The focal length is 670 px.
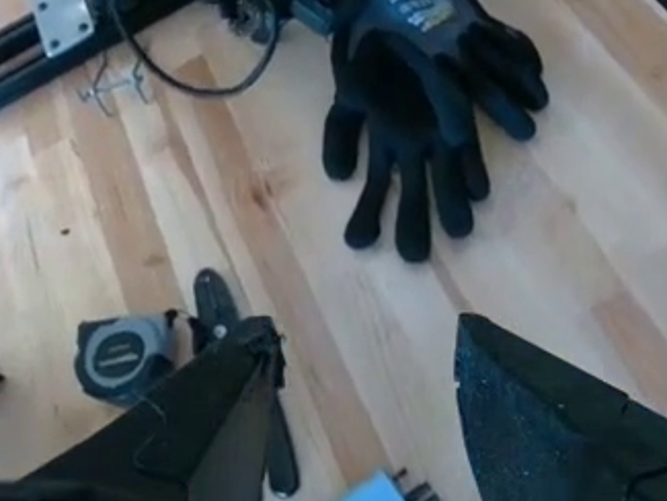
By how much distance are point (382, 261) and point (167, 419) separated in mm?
390

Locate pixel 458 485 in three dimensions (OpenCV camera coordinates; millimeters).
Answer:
(72, 137, 392)

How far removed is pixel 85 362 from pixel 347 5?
12.56 inches

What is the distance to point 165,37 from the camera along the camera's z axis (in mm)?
584

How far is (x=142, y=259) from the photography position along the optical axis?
1.649 ft

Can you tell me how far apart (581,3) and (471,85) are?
11.8 cm

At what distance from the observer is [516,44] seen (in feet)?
1.537

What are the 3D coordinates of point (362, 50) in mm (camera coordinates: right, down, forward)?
(21, -147, 483)

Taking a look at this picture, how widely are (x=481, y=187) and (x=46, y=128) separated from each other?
0.385 m

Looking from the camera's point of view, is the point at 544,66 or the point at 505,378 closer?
the point at 505,378

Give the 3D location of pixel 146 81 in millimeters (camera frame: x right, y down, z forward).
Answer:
(-163, -148, 570)

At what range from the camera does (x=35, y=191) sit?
0.553m

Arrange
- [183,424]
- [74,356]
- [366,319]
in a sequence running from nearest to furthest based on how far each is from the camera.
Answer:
[183,424] < [366,319] < [74,356]

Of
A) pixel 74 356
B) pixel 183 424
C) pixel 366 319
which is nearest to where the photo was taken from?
pixel 183 424

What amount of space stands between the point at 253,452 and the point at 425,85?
0.413 metres

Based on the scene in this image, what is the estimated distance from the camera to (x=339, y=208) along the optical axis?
1.572ft

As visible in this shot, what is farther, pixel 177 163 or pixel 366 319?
pixel 177 163

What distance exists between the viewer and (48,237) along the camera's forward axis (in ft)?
1.746

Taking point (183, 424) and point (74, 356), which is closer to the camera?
point (183, 424)

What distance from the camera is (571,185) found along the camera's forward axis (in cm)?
44.4

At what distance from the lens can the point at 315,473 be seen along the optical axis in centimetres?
41.4

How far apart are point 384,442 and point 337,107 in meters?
0.238

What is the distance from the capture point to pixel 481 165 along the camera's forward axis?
448mm
